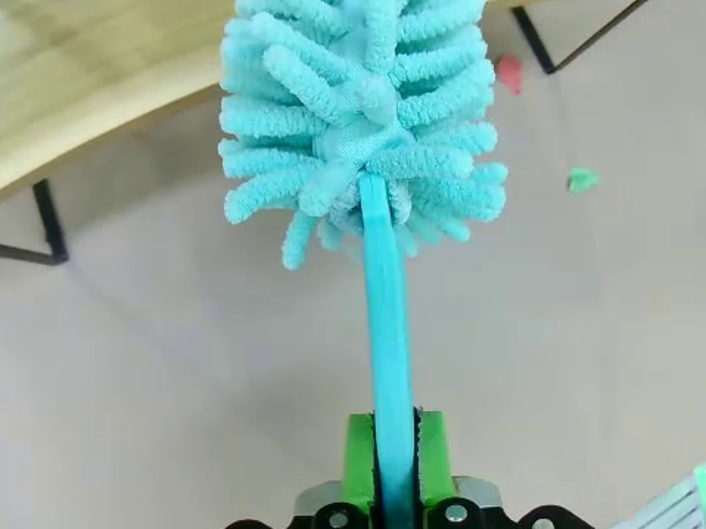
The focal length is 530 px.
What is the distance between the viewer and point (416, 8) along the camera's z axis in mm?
117

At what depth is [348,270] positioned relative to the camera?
1.210 ft

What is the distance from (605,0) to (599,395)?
0.351 meters

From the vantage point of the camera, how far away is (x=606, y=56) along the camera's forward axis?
0.410m

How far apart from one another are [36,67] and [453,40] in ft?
0.588

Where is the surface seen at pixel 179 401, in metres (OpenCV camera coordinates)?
(-0.120, 0.094, 0.348)

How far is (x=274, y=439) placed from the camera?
354 millimetres

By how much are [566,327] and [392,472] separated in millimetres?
309

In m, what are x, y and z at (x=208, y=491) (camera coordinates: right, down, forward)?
(-0.102, 0.160, 0.345)

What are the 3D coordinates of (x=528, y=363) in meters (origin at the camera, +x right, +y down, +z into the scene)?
(0.132, 0.072, 0.381)

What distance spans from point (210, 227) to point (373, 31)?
27.4 cm

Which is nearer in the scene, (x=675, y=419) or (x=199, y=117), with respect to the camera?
(x=199, y=117)

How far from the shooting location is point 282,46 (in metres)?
0.106

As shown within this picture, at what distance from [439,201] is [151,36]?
0.151m

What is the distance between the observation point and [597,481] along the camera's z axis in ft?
1.256

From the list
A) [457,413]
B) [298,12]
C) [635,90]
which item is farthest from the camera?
[635,90]

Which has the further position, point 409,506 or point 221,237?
point 221,237

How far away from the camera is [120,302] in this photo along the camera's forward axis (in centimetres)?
34.7

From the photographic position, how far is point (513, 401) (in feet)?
1.238

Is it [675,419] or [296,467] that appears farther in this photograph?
[675,419]

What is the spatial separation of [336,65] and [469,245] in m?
0.287

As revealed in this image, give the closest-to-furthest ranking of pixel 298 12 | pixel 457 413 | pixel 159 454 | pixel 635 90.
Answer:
pixel 298 12 → pixel 159 454 → pixel 457 413 → pixel 635 90

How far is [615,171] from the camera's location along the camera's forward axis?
1.318 ft
